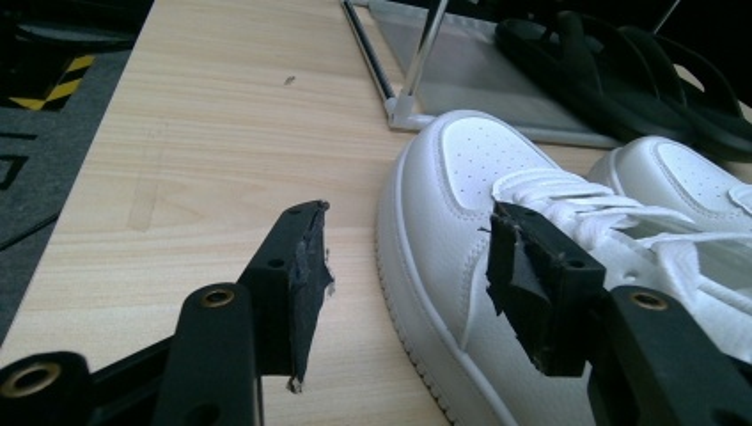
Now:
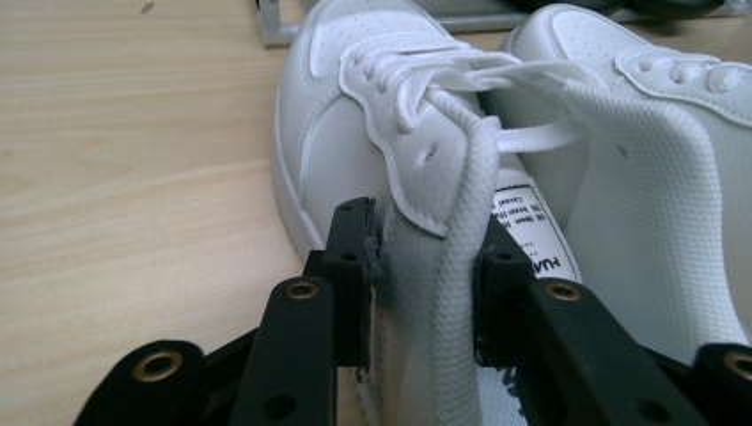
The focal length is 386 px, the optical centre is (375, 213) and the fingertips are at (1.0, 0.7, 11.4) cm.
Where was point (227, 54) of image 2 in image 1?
[359, 129]
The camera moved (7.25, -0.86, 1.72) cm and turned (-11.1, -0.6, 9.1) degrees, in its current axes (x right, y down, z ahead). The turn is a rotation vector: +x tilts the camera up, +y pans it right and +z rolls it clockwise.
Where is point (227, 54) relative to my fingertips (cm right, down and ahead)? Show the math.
In image 1: (359, 129)
Lens distortion: small
With the camera's turn undone = (359, 129) rotated by (11.1, 0.6, -9.1) degrees = (342, 50)
Parallax in x = 342 - 227 = 115 px
Pixels from centre = 342 - 375 = -33 px
Depth = (focal length × move right - pixels from centre × move ahead) / parallax = (386 × 7.25 - (-33) × 1.72) / 115 = (2798.5 - (-56.76)) / 115 = 2855.26 / 115 = 24.8 cm
Right of the camera = (x - centre x) × depth / focal length = (227 - 375) × 24.8 / 386 = -9.5 cm
Down from the camera = (y - centre y) × depth / focal length = (54 - 213) × 24.8 / 386 = -10.2 cm
From the fingertips = (right, down, depth) - fingertips = (-9.5, -10.2, 24.8) - (1.0, 0.7, 11.4) = (-10.5, -10.9, 13.4) cm
Between the fingers? no
